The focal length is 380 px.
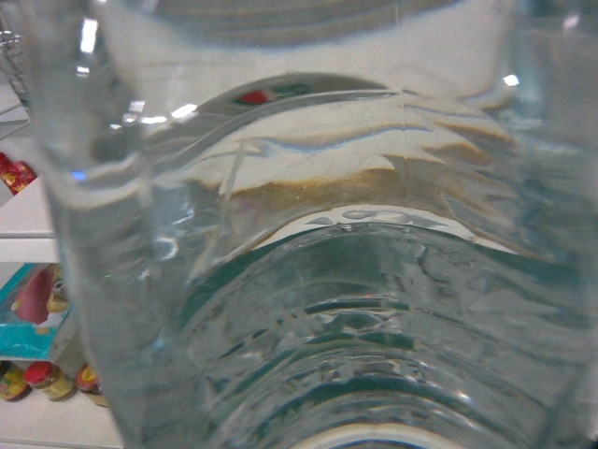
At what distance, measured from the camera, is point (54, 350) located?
562 millimetres

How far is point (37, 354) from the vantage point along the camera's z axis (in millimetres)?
558
